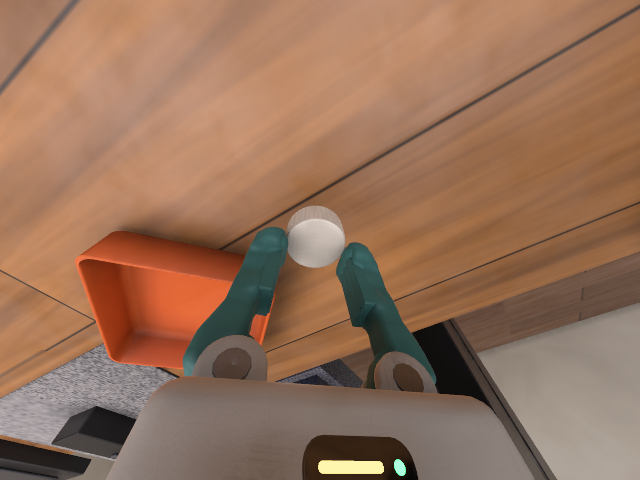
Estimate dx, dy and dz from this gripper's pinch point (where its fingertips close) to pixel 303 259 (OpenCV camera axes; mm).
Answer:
(-5, 4, 1)

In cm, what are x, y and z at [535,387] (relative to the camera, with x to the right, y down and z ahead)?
(138.3, 94.7, 144.8)

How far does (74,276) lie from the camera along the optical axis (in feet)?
0.639

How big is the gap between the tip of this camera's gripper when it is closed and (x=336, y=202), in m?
0.059

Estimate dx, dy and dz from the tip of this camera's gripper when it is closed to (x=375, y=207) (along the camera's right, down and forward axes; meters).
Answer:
(0.046, -0.032, 0.048)

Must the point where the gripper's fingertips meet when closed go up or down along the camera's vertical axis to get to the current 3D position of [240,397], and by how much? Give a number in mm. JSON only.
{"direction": "down", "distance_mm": 21}

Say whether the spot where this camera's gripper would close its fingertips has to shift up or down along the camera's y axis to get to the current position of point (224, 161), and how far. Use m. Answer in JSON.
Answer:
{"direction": "up", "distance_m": 0.059}

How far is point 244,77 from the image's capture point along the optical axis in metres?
0.124

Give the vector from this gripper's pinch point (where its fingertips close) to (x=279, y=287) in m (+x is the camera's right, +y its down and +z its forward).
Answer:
(-0.035, 0.038, 0.090)

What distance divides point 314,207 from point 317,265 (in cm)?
3.2

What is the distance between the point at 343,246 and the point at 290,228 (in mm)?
30

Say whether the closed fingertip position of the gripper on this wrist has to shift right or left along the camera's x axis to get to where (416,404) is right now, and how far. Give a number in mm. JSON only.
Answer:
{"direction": "right", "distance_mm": 24}

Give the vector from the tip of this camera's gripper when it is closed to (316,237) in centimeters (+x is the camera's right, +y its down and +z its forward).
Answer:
(0.2, -0.9, -0.6)

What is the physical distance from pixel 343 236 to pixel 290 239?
0.090 feet

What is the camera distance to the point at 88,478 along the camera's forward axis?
2.114m

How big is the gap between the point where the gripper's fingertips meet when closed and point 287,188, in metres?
0.060

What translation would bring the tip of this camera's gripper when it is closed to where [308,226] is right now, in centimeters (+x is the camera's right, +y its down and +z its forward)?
(-0.2, -1.4, -1.0)

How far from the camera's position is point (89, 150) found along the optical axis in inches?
5.53

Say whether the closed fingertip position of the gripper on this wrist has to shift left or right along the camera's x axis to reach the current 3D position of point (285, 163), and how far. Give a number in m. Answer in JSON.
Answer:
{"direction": "left", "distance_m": 0.019}

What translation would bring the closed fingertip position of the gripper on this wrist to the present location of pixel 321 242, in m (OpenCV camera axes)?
(0.004, -0.006, -0.004)
